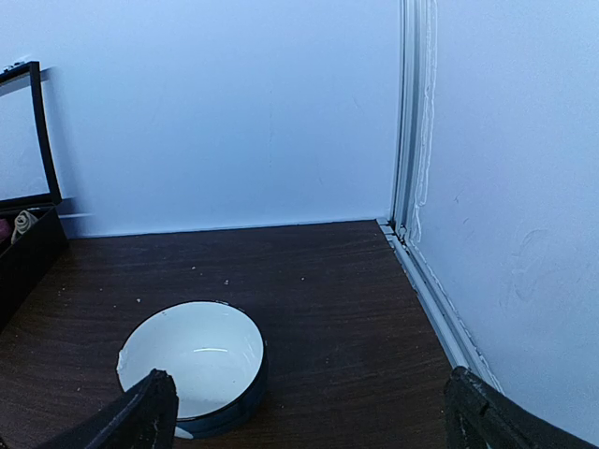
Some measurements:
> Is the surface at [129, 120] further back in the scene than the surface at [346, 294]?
Yes.
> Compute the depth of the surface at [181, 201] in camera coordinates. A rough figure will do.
0.48 m.
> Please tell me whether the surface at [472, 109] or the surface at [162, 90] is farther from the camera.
The surface at [162, 90].
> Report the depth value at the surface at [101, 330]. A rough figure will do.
0.29 m.
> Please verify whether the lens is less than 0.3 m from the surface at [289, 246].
No.
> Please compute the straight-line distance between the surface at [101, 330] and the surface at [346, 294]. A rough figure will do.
0.28 m.
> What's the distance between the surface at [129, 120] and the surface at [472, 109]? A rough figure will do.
0.46 m.
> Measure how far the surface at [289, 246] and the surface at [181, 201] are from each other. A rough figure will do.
0.19 m.
